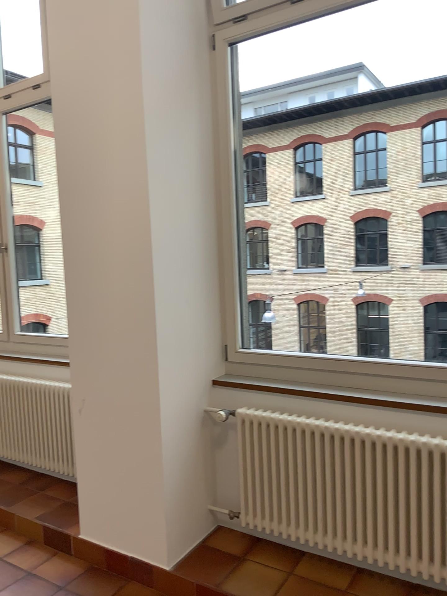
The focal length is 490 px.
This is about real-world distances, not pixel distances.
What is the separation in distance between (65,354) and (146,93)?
6.78 ft

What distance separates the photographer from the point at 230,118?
103 inches

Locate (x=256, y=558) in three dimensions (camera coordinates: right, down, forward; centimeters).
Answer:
(16, 129, 239)

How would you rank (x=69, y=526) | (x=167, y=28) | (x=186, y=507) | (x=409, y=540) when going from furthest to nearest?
(x=69, y=526), (x=186, y=507), (x=167, y=28), (x=409, y=540)

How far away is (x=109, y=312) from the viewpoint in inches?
96.8

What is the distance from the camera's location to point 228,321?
2.68 meters

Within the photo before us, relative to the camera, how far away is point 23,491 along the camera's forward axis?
3.21m

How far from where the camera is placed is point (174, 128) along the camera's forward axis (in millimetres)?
2357

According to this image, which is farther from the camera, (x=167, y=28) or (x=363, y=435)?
(x=167, y=28)

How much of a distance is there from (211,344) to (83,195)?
1.01 m

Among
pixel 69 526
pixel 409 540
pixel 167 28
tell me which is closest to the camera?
pixel 409 540

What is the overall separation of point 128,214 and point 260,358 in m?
1.03

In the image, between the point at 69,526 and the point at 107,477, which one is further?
the point at 69,526

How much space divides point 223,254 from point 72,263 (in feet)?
2.56

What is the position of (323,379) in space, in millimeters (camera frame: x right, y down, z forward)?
(496, 432, 2426)

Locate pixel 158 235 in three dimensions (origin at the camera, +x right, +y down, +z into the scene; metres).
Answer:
(-0.30, -0.26, 2.27)

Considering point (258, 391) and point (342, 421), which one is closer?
point (342, 421)

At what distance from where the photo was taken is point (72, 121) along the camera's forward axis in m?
2.52

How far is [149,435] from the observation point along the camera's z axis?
7.71 ft

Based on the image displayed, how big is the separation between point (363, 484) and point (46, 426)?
7.09 feet

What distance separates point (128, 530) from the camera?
98.8 inches

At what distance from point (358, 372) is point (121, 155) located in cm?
151

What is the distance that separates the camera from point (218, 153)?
259 centimetres
